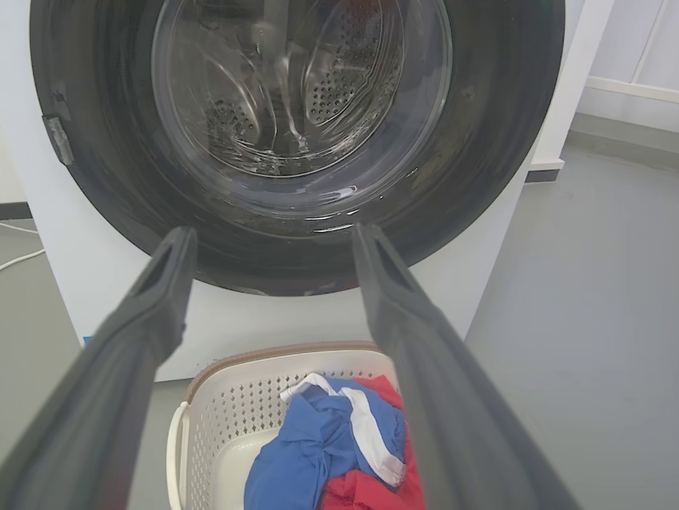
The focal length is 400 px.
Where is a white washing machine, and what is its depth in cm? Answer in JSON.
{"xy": [275, 86], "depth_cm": 45.0}
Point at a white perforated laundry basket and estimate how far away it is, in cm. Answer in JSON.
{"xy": [228, 417], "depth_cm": 53.9}
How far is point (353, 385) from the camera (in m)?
0.52
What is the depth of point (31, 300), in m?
0.82
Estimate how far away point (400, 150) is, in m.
0.47
